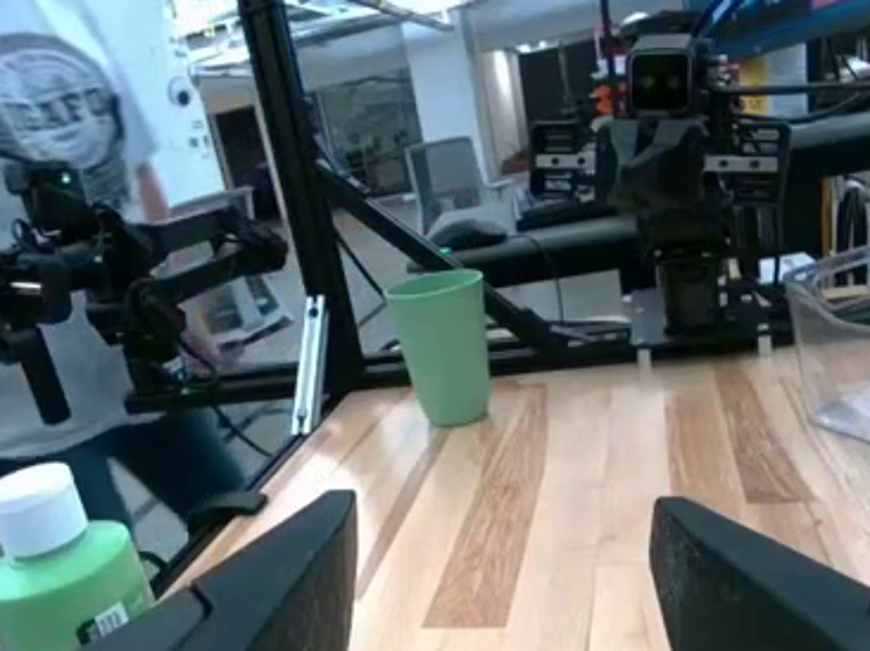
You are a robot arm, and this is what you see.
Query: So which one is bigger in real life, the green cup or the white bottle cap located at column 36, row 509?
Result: green cup
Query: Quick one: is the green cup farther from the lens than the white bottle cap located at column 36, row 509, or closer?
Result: farther
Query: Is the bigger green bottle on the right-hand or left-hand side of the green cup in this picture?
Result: left
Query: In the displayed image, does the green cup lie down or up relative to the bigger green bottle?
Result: up
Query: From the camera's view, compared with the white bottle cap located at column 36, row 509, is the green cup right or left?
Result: right
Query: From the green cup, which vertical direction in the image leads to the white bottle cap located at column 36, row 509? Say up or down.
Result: down
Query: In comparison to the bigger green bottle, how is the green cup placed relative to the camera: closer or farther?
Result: farther
